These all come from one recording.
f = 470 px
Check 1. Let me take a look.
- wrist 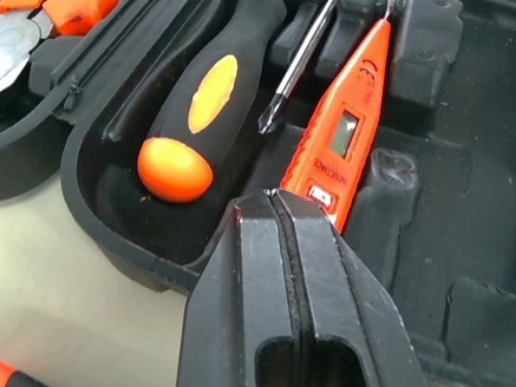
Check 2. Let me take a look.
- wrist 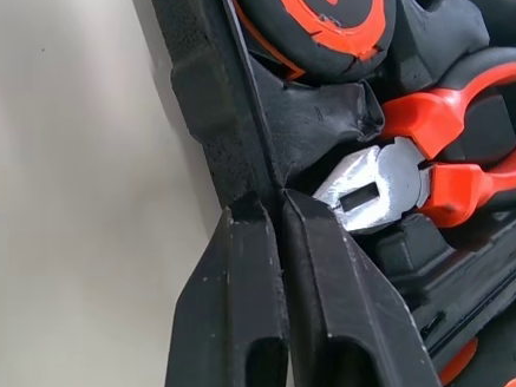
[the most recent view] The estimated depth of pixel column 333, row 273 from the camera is 7.0 centimeters.
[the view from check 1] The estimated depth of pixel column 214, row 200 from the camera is 13.3 centimeters.
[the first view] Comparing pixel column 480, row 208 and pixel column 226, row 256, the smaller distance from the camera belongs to pixel column 226, row 256.
